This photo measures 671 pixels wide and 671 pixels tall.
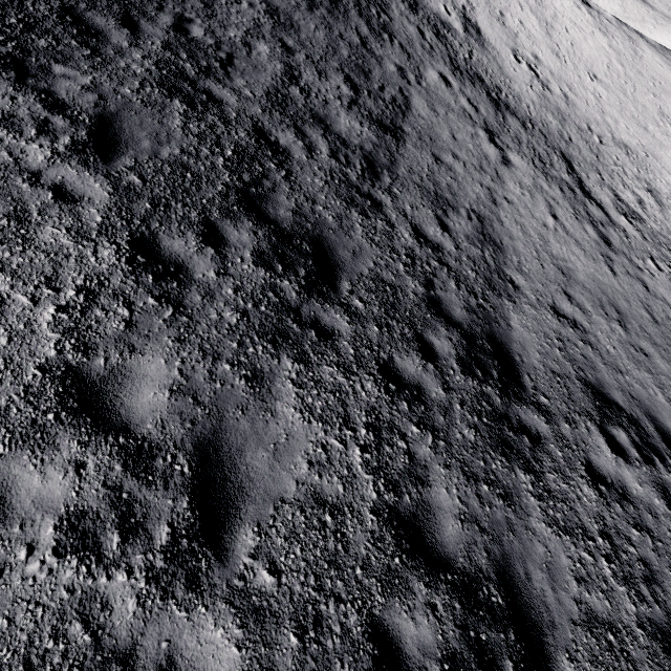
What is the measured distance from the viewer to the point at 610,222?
43.4 ft

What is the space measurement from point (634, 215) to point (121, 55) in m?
18.9

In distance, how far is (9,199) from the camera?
441cm

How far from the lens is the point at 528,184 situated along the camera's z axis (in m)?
12.3

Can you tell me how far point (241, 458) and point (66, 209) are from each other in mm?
4177

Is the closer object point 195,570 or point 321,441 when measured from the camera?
point 195,570

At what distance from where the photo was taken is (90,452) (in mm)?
3428

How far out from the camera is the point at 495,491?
5004 millimetres

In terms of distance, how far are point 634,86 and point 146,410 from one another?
3194 cm

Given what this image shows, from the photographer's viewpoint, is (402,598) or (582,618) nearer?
(402,598)

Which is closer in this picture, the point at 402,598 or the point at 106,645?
the point at 106,645

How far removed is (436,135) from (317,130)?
16.6 ft

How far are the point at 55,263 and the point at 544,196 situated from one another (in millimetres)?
14325

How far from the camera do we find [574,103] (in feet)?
59.5

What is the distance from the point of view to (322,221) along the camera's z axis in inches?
269

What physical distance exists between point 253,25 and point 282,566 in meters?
12.5

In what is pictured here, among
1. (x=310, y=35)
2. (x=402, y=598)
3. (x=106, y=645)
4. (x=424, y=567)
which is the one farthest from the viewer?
(x=310, y=35)

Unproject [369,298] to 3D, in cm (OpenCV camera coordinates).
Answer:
(63, -69, 620)

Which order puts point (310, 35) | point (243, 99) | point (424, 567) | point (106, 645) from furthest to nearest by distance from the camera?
point (310, 35), point (243, 99), point (424, 567), point (106, 645)

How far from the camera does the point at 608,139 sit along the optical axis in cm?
1756

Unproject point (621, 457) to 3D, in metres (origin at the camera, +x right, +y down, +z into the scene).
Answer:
(5.41, 2.31, 6.35)

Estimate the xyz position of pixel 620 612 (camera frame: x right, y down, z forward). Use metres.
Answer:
(3.92, 3.82, 4.62)

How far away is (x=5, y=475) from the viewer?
3119 mm
